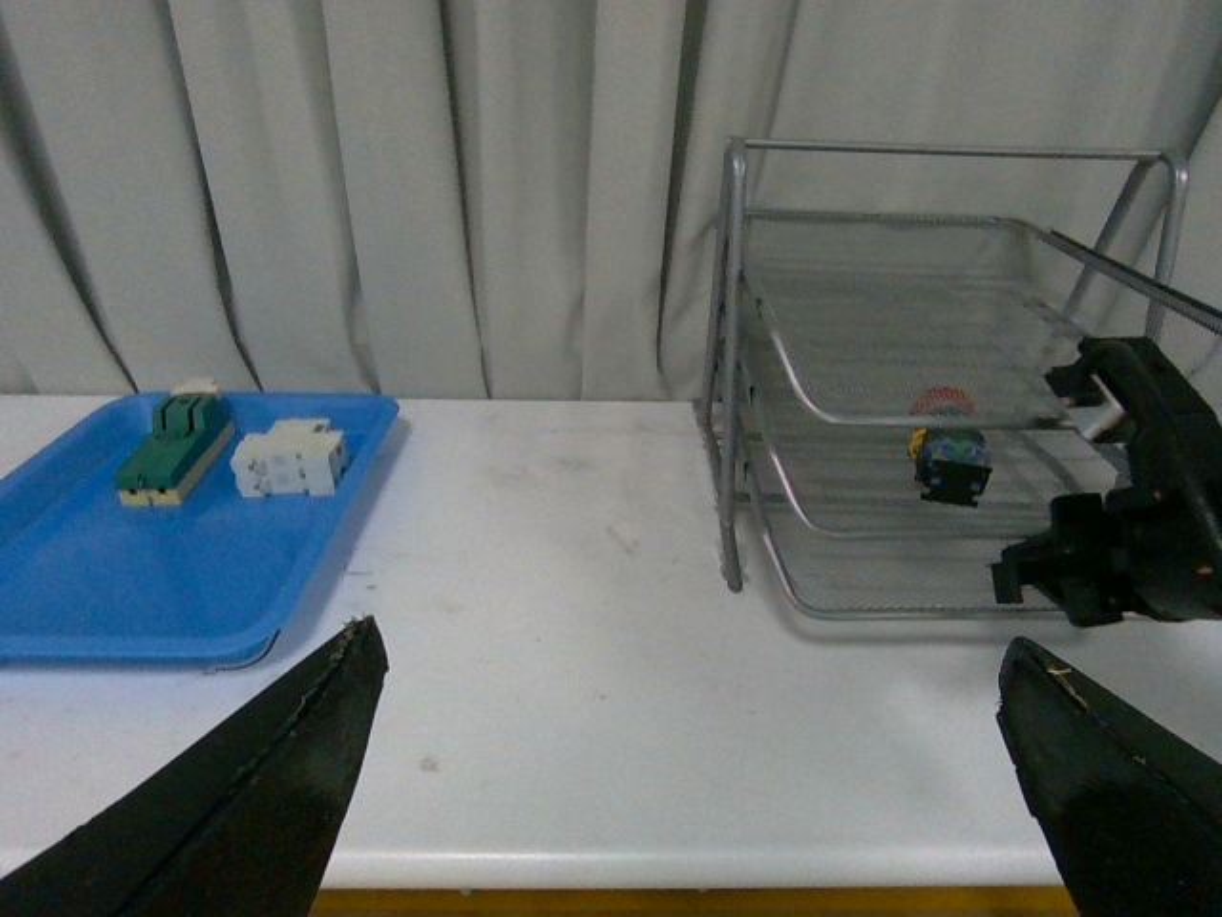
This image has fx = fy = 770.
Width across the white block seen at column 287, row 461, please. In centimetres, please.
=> Approximately 8.4 cm
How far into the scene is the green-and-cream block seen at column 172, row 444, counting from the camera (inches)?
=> Approximately 24.0 in
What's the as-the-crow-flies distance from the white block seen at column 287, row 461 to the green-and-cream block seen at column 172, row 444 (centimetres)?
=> Approximately 10.7 cm
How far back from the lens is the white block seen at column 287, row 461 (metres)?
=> Approximately 0.585 m
